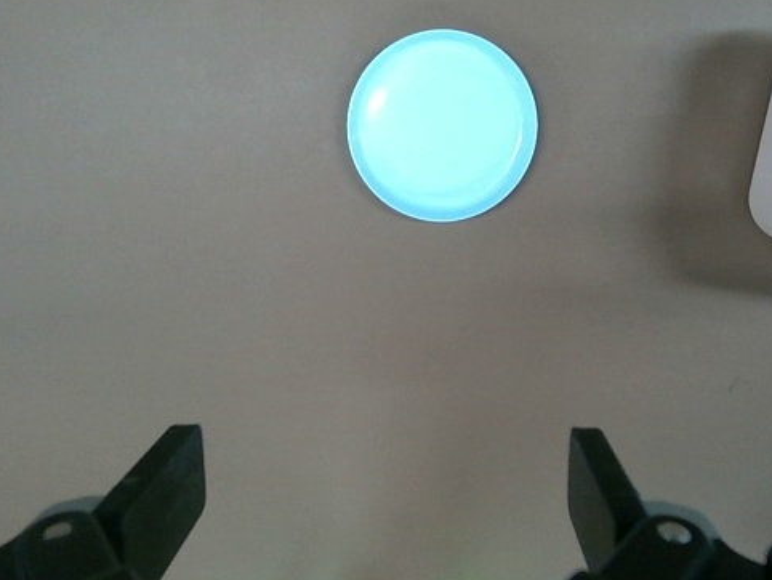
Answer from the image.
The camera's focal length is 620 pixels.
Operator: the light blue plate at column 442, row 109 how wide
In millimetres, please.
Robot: 185
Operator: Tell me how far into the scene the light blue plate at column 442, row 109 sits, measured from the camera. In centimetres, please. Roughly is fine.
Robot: 61
